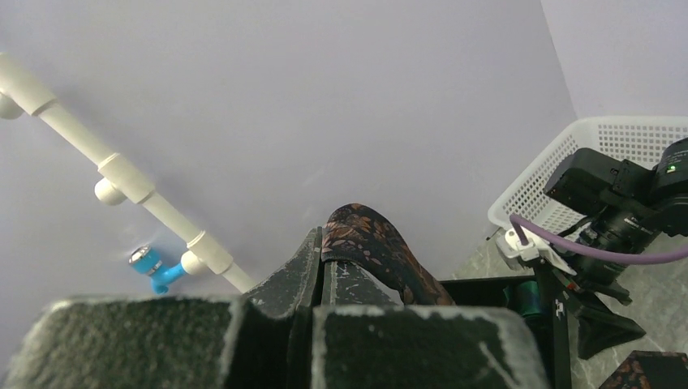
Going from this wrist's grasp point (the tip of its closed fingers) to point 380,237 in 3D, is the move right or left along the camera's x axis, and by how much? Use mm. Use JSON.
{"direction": "right", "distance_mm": 20}

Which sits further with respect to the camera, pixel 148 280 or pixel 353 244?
pixel 148 280

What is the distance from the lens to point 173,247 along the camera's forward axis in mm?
551

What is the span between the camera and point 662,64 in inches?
25.21

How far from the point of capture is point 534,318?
0.562 m

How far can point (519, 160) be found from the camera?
32.19 inches

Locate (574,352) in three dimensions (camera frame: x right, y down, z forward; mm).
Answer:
(370, 250, 553)

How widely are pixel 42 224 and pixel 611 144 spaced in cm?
105.3

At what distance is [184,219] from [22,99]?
0.727 feet

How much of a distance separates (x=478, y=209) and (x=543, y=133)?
24.5 cm

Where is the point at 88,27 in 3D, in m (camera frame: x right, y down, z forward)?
(-0.330, -0.220, 0.449)

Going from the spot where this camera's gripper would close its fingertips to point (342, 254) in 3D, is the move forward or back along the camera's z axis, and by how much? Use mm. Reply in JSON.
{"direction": "back", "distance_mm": 39}

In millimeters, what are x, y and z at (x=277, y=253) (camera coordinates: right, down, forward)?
(-118, 103, 635)

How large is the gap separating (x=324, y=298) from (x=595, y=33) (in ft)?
2.851

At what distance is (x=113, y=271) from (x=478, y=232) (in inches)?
28.64

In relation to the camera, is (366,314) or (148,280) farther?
(148,280)

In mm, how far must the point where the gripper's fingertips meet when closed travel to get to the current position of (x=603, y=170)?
359

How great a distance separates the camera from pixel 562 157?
0.789m

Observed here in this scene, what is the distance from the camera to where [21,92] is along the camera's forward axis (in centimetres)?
38.7

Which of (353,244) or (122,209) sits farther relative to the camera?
(122,209)

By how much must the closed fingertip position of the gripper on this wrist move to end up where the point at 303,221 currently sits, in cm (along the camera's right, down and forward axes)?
(-6.6, 2.8, 49.2)

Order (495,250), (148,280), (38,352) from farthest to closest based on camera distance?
(495,250) > (148,280) > (38,352)

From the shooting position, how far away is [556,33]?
2.459 feet

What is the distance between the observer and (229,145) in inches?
21.92

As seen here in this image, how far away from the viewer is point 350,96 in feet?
2.026

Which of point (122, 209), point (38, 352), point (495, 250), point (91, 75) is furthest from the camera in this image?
point (495, 250)

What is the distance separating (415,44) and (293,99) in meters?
0.255
